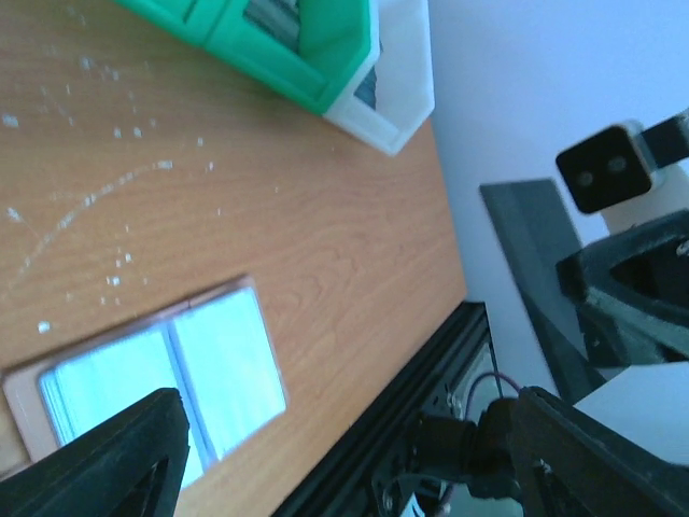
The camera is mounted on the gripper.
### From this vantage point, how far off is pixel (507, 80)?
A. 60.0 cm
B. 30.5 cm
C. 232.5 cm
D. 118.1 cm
A.

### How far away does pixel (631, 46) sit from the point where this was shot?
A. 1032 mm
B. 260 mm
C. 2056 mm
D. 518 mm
D.

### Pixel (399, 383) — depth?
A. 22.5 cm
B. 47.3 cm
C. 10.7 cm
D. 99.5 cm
B.

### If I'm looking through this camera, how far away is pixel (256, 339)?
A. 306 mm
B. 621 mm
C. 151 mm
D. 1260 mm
A.

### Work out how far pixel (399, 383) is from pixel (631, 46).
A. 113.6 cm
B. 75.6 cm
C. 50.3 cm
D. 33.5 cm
C.

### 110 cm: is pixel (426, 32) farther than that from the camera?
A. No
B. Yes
A.

